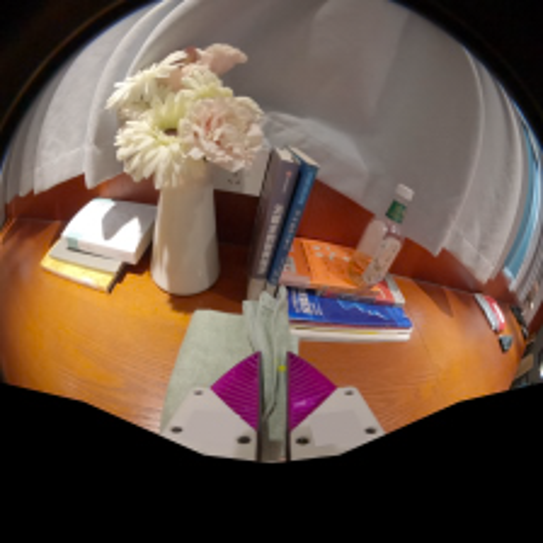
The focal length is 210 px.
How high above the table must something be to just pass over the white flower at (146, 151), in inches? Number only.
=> 10.5
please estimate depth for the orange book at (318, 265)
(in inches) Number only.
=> 15.8
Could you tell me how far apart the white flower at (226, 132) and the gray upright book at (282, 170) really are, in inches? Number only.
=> 3.3
